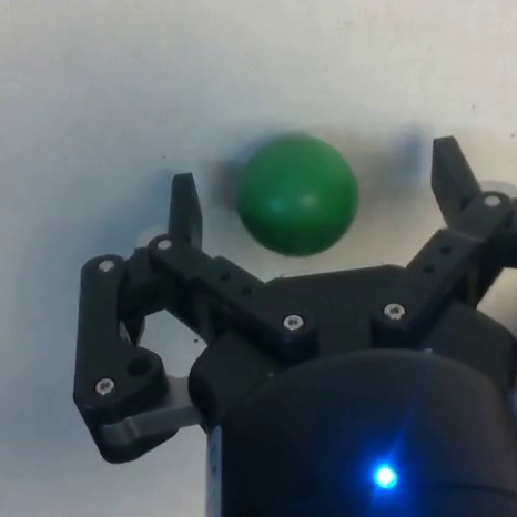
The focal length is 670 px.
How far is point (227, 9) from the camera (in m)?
0.226
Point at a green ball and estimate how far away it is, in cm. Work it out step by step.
Position in the image: (298, 190)
Opposite edges: (297, 135), (297, 255)
Size in the image = 255 - 135 = 120 px
Real size ≈ 4.1 cm
Depth = focal length · real size / size in the image = 670 · 4.1 / 120 = 22.9 cm
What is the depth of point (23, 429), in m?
0.363
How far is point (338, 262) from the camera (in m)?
0.288
